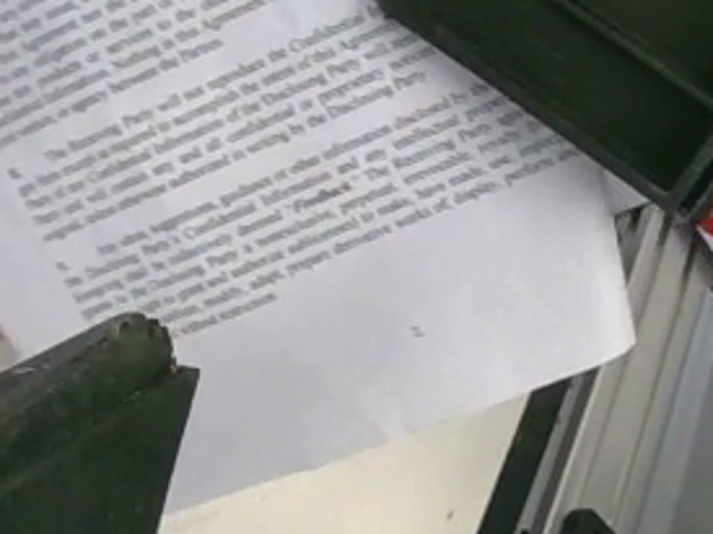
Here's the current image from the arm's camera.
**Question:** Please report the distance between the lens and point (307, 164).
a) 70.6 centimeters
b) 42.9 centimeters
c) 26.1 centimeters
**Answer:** c

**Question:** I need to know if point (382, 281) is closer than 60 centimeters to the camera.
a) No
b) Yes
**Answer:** b

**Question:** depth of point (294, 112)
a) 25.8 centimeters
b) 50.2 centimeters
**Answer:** a

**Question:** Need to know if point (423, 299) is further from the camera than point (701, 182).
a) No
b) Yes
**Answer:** b

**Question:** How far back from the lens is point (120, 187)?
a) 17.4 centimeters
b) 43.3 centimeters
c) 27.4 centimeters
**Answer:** c

